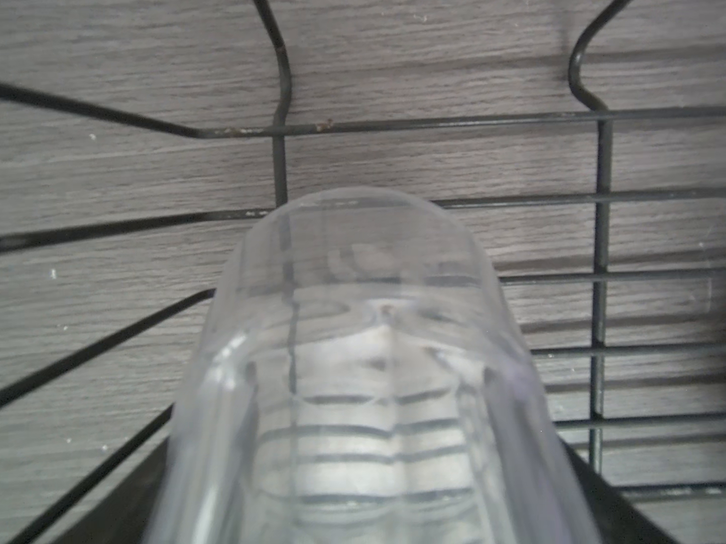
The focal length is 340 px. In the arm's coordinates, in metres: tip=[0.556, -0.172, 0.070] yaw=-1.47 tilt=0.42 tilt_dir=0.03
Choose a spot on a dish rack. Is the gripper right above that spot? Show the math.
Dish rack: pixel (113, 522)
Going straight down, the gripper lands at: (352, 360)
Offset right in the picture ≈ -0.045 m
Offset up in the picture ≈ 0.005 m (measured parallel to the ground, though from here the point appears below the landing spot)
Picture right, in the arm's axes = (cos(yaw), sin(yaw)) = (cos(-1.47), sin(-1.47)) = (0.101, -0.995)
Picture up, in the arm's axes = (-sin(yaw), cos(yaw)) = (0.995, 0.101)
Move = offset right × picture right + offset up × picture up = -0.045 × (0.101, -0.995) + 0.005 × (0.995, 0.101) = (0.000, 0.045) m
Target = tip + move = (0.556, -0.172) + (0.000, 0.045) = (0.556, -0.127) m
Length of the move = √(0.000² + 0.045²) = 0.045 m
Lined up (within 0.02 m)? 0.045 ≥ 0.02, so no
